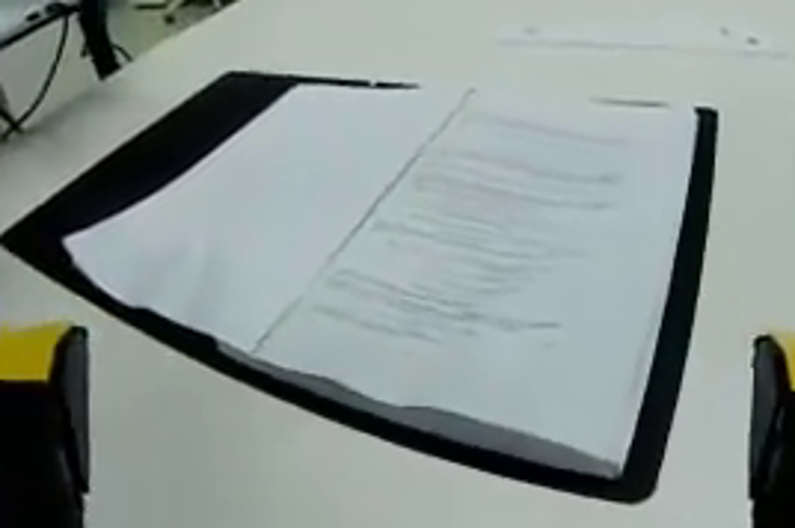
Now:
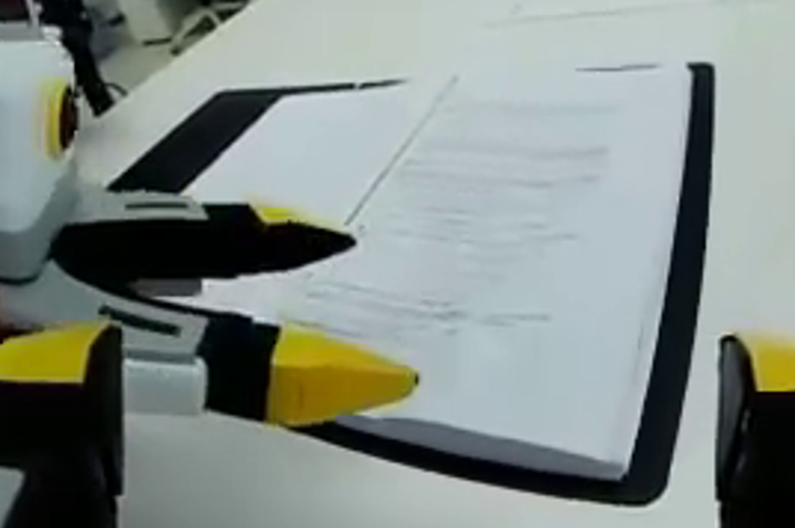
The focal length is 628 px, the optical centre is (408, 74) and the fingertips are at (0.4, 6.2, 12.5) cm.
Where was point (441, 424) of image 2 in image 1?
[455, 414]
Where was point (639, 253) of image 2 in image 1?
[641, 277]
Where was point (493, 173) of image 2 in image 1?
[508, 187]
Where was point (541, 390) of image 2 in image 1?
[548, 391]
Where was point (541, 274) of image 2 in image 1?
[551, 286]
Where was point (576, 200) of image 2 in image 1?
[586, 221]
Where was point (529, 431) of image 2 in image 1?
[537, 427]
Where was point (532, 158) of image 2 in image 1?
[545, 178]
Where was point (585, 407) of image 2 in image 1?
[588, 410]
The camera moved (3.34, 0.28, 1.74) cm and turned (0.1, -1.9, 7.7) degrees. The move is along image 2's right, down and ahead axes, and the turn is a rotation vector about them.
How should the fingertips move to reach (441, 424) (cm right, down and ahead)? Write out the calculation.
Match in image 1: (455, 414)
Lens distortion: too large to triangulate
Estimated depth ≈ 21.7 cm
Right of the camera ≈ 1.3 cm
Down from the camera ≈ 13.7 cm
Offset = (right, down, depth) - fingertips = (1.3, 13.7, 21.7) - (0.4, 6.2, 12.5) = (0.9, 7.5, 9.2) cm
If I closed now, would that point be between the fingertips? no
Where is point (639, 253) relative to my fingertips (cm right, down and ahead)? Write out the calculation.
Match in image 1: (641, 277)
Lens distortion: too large to triangulate
Estimated depth ≈ 27.1 cm
Right of the camera ≈ 10.8 cm
Down from the camera ≈ 8.4 cm
Offset = (right, down, depth) - fingertips = (10.8, 8.4, 27.1) - (0.4, 6.2, 12.5) = (10.4, 2.2, 14.6) cm
If I closed now, would that point be between the fingertips? no
